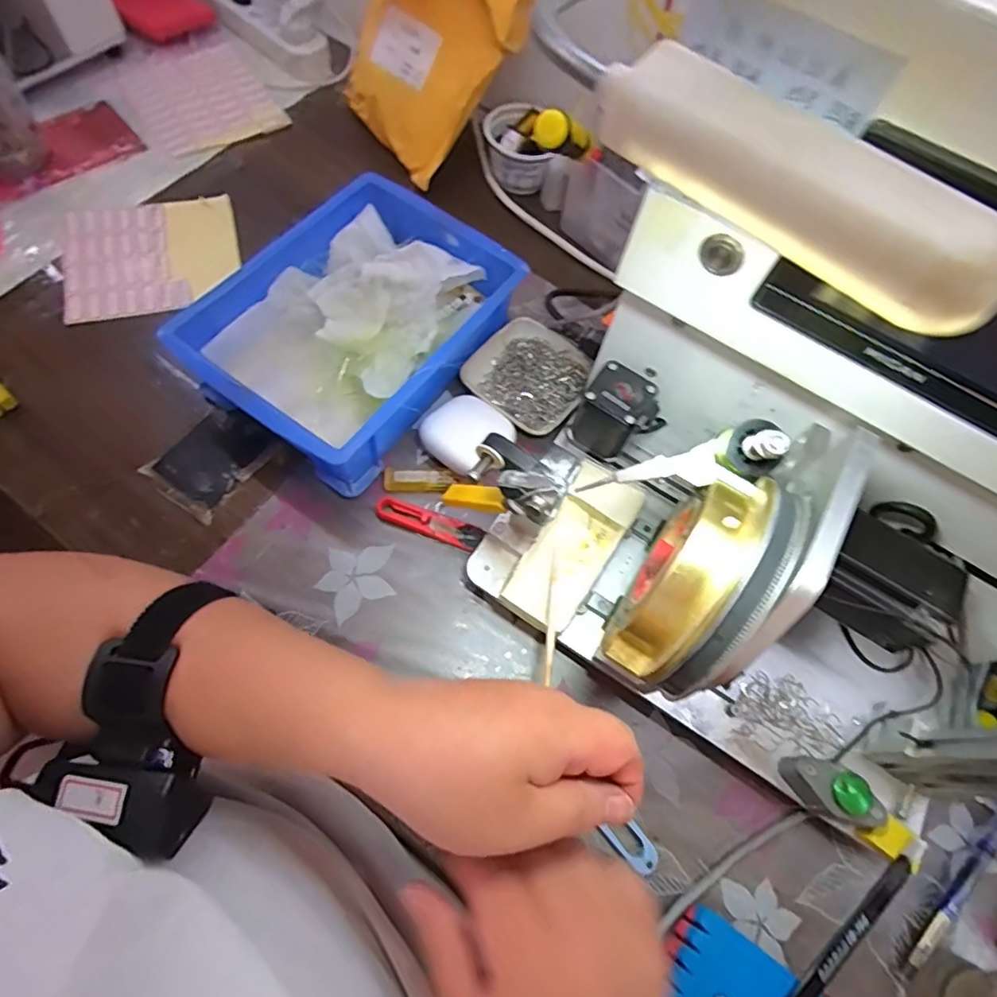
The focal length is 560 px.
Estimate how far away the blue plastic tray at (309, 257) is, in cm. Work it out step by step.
Edges: (434, 205), (257, 420)
True size: about 23.2 cm
Size in the image = sqrt((434 - 257)^2 + (420 - 205)^2) = 278 px
Depth = focal length * true size / size in the image = 560 * 23.2 / 278 = 46.7 cm
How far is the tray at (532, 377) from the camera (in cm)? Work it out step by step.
Edges: (487, 340), (575, 408)
True size: about 9.9 cm
Size in the image = sqrt((575 - 487)^2 + (408 - 340)^2) = 111 px
Depth = focal length * true size / size in the image = 560 * 9.9 / 111 = 49.9 cm
